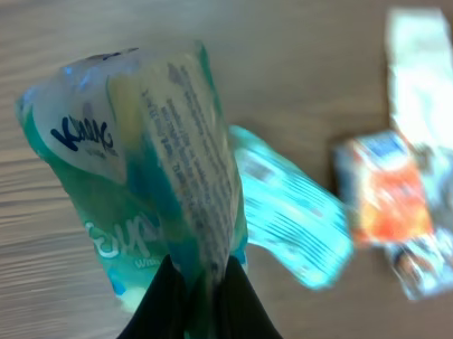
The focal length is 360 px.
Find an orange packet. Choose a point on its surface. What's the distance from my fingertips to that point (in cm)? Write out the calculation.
Where the fingertips would meet: pixel (206, 274), depth ≈ 9.5 cm
Orange packet: pixel (383, 197), depth ≈ 24.7 cm
Forward = object depth - fingertip depth = 24.7 - 9.5 = 15.2 cm
Right of the fingertips ≈ 12.0 cm
Down from the fingertips ≈ 0.4 cm
Distance = sqrt(forward^2 + right^2 + down^2) = sqrt(15.2^2 + 12.0^2 + 0.4^2) = 19.4 cm
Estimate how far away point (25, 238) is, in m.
0.27
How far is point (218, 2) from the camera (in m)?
0.25
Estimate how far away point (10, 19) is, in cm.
23.7
